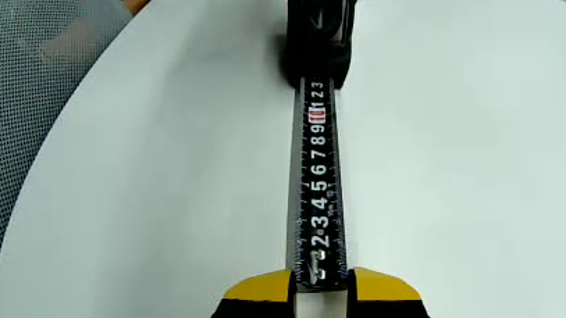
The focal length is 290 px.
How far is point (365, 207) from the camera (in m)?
0.155
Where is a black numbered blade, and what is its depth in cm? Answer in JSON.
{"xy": [321, 261], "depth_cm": 12.3}
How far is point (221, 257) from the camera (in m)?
0.131
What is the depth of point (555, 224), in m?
0.147
